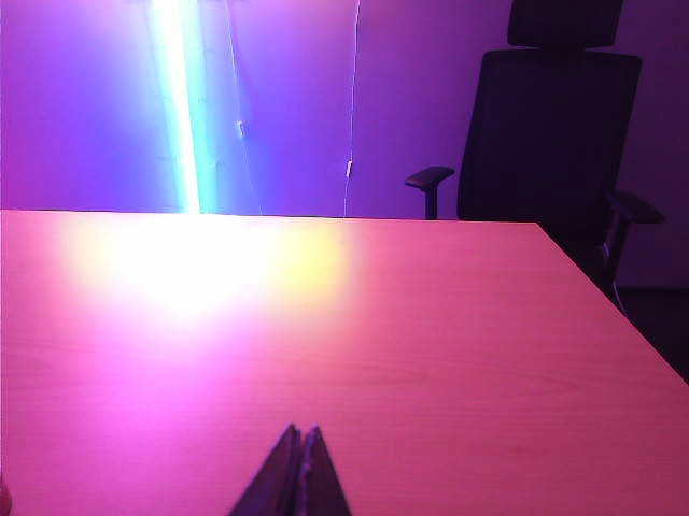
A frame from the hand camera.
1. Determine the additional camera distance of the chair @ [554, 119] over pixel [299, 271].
I'd say 0.87 metres.
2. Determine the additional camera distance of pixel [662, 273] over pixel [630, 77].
I'd say 0.75 metres.
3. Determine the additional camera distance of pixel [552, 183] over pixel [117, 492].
I'd say 1.18 metres.
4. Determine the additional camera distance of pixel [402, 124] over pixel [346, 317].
I'd say 1.29 metres.
